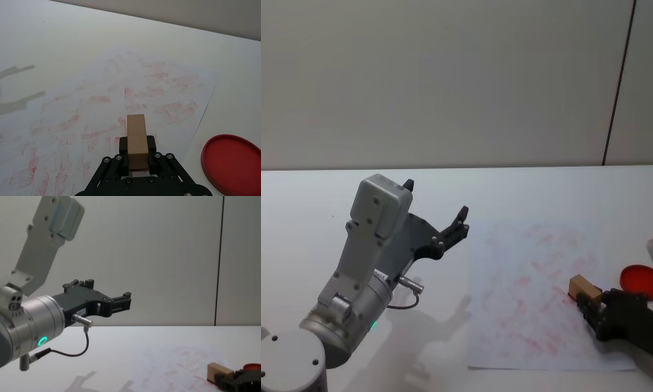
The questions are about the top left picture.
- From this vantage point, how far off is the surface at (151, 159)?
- I'd say 14.9 cm.
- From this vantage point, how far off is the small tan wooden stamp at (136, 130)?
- I'd say 16.9 cm.
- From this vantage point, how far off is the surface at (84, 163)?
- I'd say 18.1 cm.
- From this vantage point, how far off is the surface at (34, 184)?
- I'd say 16.6 cm.
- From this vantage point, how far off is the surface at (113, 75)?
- I'd say 28.6 cm.
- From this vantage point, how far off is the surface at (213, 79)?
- I'd say 27.1 cm.
